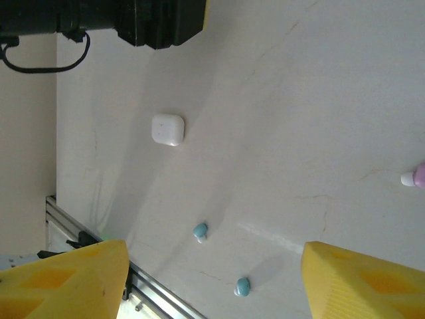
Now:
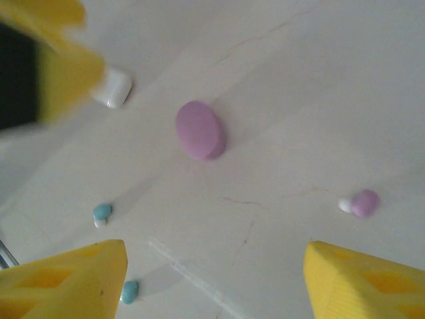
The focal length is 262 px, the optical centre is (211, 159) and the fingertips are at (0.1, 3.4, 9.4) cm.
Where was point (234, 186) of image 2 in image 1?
[299, 185]
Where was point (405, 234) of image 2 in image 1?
out of view
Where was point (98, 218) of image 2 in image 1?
[199, 236]
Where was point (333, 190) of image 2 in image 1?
[391, 168]
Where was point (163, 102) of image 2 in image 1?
[214, 128]
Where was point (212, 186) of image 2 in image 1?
[280, 189]
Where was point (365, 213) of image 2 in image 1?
out of view
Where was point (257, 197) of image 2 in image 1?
[323, 189]
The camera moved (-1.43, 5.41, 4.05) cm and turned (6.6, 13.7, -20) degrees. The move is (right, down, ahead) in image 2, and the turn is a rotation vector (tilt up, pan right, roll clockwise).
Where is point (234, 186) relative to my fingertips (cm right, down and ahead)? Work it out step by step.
Match in image 1: (299, 185)
Lens distortion: small
Corrected for the turn = (299, 185) rotated by (-6.6, -13.7, 20) degrees = (217, 231)
Shift in y = 231 − 186 = 45 px
Pixels from centre = 231 − 159 = 72 px
Depth = (focal length × move down − pixels from centre × move ahead) ÷ shift = (262 × 5.41 − 72 × 4.05) ÷ 45 = (1417.42 − 291.6) ÷ 45 = 1125.82 ÷ 45 = 25.0 cm
Right of the camera = (x − centre x) × depth ÷ focal length = (234 − 211) × 25.0 ÷ 262 = 2.2 cm
Down from the camera = (y − centre y) × depth ÷ focal length = (186 − 159) × 25.0 ÷ 262 = 2.6 cm
Offset = (right, down, depth) − fingertips = (2.2, 2.6, 25.0) − (0.1, 3.4, 9.4) = (2.1, -0.8, 15.6) cm
Would the fingertips close on that exact spot? no
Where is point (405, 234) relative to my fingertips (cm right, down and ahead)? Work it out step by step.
Match in image 1: out of view, so can't triangulate
Estimated depth ≈ 18.8 cm
Right of the camera ≈ 14.1 cm
Down from the camera ≈ 5.5 cm
Offset = (right, down, depth) − fingertips = (14.1, 5.5, 18.8) − (0.1, 3.4, 9.4) = (14.0, 2.1, 9.4) cm
Would the fingertips close on that exact spot? no
